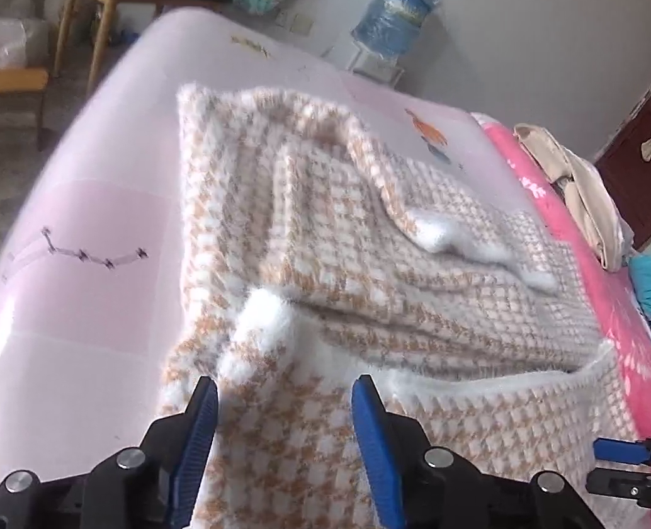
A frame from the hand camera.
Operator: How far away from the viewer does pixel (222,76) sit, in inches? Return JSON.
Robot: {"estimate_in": 13.4}
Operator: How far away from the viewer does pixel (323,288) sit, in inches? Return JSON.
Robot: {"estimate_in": 6.7}
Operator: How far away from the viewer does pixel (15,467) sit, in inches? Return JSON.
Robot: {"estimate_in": 3.4}
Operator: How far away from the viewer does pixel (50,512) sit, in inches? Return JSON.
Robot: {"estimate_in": 2.1}
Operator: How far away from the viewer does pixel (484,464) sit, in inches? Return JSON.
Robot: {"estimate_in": 6.2}
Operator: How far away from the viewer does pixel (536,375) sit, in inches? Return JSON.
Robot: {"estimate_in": 8.5}
